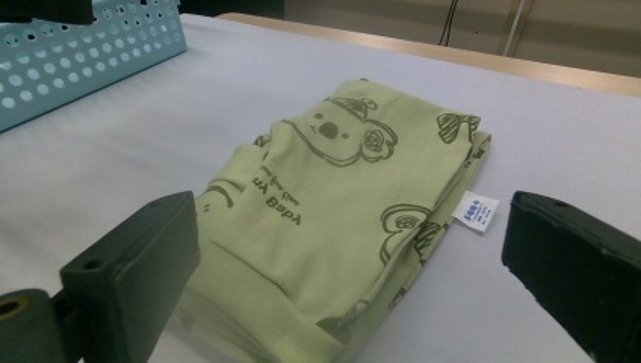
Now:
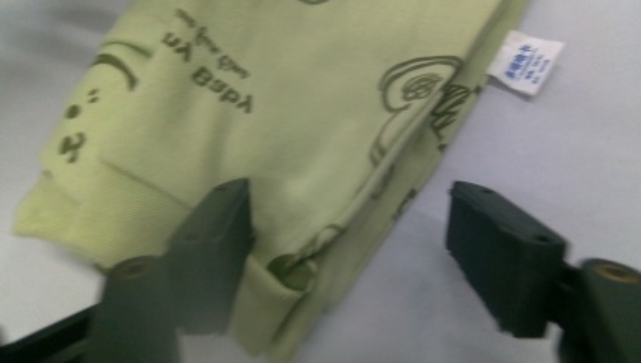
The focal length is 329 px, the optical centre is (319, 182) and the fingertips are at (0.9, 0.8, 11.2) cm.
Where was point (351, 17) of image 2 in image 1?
[363, 175]
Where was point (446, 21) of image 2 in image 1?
[421, 184]
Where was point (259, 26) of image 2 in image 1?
[306, 177]
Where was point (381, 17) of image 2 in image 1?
[382, 178]
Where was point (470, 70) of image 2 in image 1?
[439, 214]
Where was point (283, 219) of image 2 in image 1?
[327, 292]
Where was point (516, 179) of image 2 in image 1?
[474, 287]
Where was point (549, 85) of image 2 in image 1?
[493, 226]
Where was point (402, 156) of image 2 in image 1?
[398, 262]
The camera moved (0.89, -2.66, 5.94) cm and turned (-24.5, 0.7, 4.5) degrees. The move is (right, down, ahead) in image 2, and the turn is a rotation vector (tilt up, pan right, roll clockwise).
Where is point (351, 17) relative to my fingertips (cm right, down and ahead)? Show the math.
In image 1: (363, 175)
Lens distortion: small
Corrected for the turn = (363, 175) rotated by (24.5, -0.7, -4.5) degrees = (357, 20)
Shift in x = 357 - 351 = 6 px, too small to triangulate
Estimated depth ≈ 12.9 cm
Right of the camera = (x - centre x) × depth / focal length = (351 - 319) × 12.9 / 329 = 1.3 cm
Down from the camera = (y - centre y) × depth / focal length = (17 - 182) × 12.9 / 329 = -6.5 cm
Offset = (right, down, depth) - fingertips = (1.3, -6.5, 12.9) - (0.9, 0.8, 11.2) = (0.4, -7.3, 1.7) cm
Is that point where the fingertips would close? no
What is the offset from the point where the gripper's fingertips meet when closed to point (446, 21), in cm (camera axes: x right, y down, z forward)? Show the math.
In image 1: (421, 184)
Lens distortion: small
Corrected for the turn = (421, 184) rotated by (24.5, -0.7, -4.5) degrees = (421, 26)
Shift in x = 421 - 446 = -25 px
Pixels from centre = 421 - 319 = 102 px
Depth = (focal length × move right - pixels from centre × move ahead) / shift = (329 × 0.89 - 102 × 5.94) / (-25) = (292.81 - 605.88) / (-25) = -313.07 / (-25) = 12.5 cm
Right of the camera = (x - centre x) × depth / focal length = (446 - 319) × 12.5 / 329 = 4.8 cm
Down from the camera = (y - centre y) × depth / focal length = (21 - 182) × 12.5 / 329 = -6.1 cm
Offset = (right, down, depth) - fingertips = (4.8, -6.1, 12.5) - (0.9, 0.8, 11.2) = (3.9, -6.9, 1.3) cm
Is that point where the fingertips would close? no
